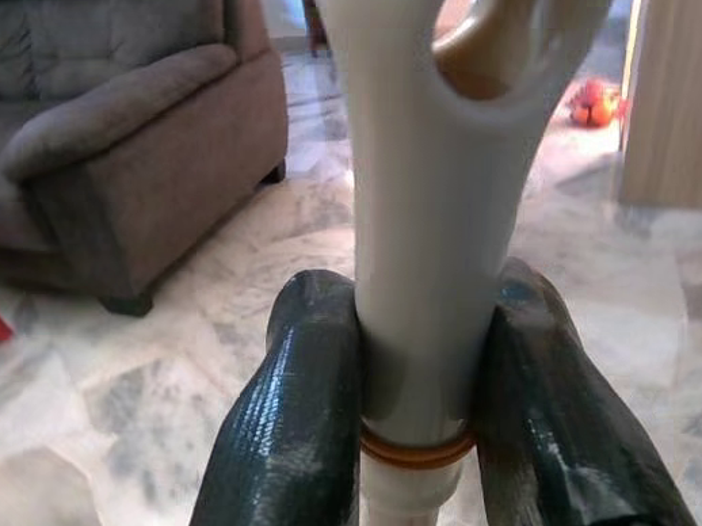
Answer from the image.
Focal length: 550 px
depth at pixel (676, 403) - 979 millimeters
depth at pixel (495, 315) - 83 millimeters
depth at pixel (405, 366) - 79 millimeters
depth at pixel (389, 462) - 92 millimeters
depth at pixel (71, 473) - 1074 millimeters
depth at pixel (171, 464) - 1058 millimeters
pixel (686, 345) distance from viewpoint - 1082 millimeters
